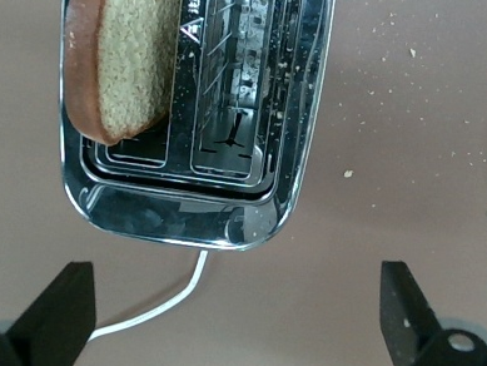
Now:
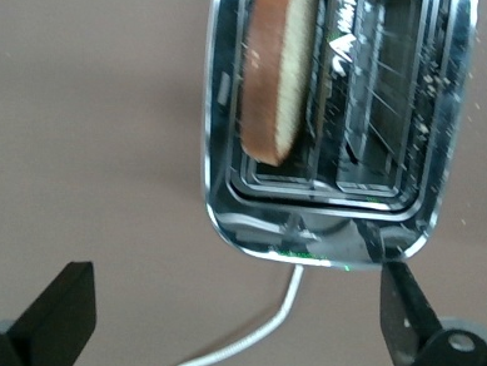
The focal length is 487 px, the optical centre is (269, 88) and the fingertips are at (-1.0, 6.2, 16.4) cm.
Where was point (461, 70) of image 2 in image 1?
[312, 57]
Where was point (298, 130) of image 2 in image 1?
[160, 111]
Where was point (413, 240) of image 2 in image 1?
[274, 222]
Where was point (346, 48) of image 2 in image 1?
[193, 29]
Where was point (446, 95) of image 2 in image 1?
[297, 82]
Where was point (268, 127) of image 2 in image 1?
[89, 108]
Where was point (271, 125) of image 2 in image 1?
[93, 106]
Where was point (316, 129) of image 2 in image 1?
[170, 110]
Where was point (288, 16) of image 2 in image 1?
out of view
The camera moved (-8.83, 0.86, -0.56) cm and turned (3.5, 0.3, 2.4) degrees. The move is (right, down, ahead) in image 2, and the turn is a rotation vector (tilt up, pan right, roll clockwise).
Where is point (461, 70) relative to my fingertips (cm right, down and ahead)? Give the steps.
In image 1: (312, 57)
Lens distortion: small
Corrected for the turn = (312, 57) rotated by (-3.5, -0.3, -2.4) degrees = (309, 85)
Shift in x = 309 - 461 = -152 px
Pixels from centre = 309 - 269 = 40 px
Depth = (focal length * move right - pixels from centre * move ahead) / shift = (487 * (-8.83) - 40 * (-0.56)) / (-152) = (-4300.21 - (-22.4)) / (-152) = -4277.81 / (-152) = 28.1 cm
Right of the camera = (x - centre x) * depth / focal length = (461 - 269) * 28.1 / 487 = 11.1 cm
Down from the camera = (y - centre y) * depth / focal length = (70 - 88) * 28.1 / 487 = -1.0 cm
From the fingertips = (right, down, depth) - fingertips = (11.1, -1.0, 28.1) - (-1.0, 6.2, 16.4) = (12.1, -7.2, 11.7) cm
Between the fingers? no
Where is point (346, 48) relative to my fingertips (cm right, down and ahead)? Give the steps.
In image 1: (193, 29)
Lens distortion: small
Corrected for the turn = (193, 29) rotated by (-3.5, -0.3, -2.4) degrees = (189, 62)
Shift in x = 189 - 346 = -157 px
Pixels from centre = 189 - 269 = -80 px
Depth = (focal length * move right - pixels from centre * move ahead) / shift = (487 * (-8.83) - (-80) * (-0.56)) / (-157) = (-4300.21 - 44.8) / (-157) = -4345.01 / (-157) = 27.7 cm
Right of the camera = (x - centre x) * depth / focal length = (346 - 269) * 27.7 / 487 = 4.4 cm
Down from the camera = (y - centre y) * depth / focal length = (48 - 88) * 27.7 / 487 = -2.3 cm
From the fingertips = (right, down, depth) - fingertips = (4.4, -2.3, 27.7) - (-1.0, 6.2, 16.4) = (5.4, -8.5, 11.3) cm
Between the fingers? no
